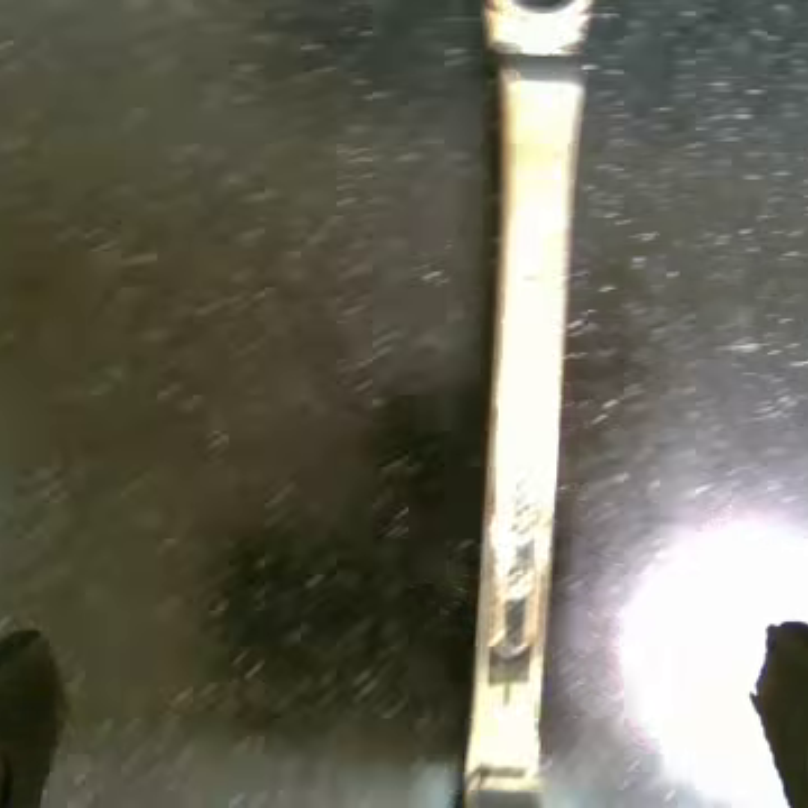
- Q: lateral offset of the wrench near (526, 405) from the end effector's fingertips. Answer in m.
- Estimate: 0.023 metres right.
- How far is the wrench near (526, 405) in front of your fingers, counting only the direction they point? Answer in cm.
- The wrench near (526, 405) is 6.3 centimetres ahead.
